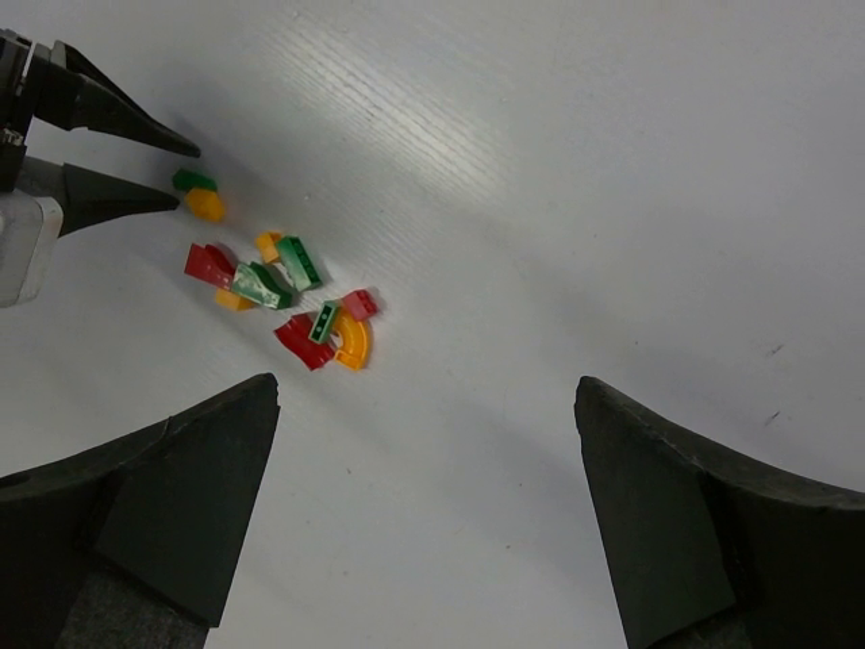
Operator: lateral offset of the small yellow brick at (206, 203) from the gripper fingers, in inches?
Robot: 5.4 inches to the left
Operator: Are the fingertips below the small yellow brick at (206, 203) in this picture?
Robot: yes
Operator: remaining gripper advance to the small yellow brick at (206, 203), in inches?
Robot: about 6.8 inches
